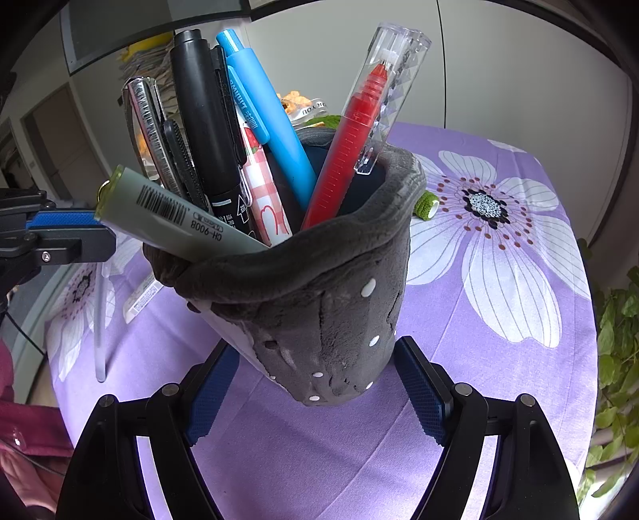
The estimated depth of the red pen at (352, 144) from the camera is 6.0 cm.
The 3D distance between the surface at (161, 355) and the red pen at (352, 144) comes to 16.8 cm.
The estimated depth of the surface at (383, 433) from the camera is 9.4 cm.
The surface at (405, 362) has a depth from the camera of 9.8 cm.
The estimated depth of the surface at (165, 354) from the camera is 13.9 cm.
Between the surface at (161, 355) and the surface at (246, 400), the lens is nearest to the surface at (246, 400).
